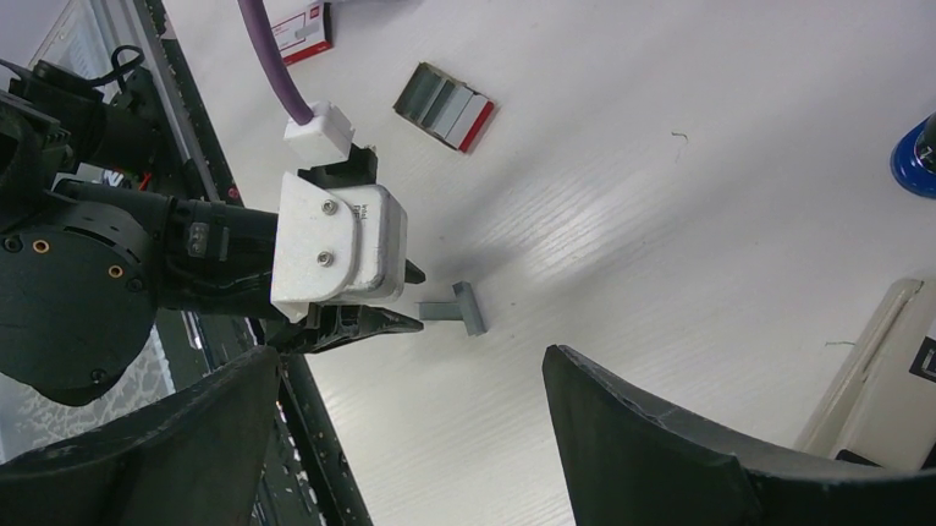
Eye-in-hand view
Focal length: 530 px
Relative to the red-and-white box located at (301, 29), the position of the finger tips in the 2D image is lower.
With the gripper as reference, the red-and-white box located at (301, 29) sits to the left.
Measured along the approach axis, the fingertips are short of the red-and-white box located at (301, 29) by 0.38 m.
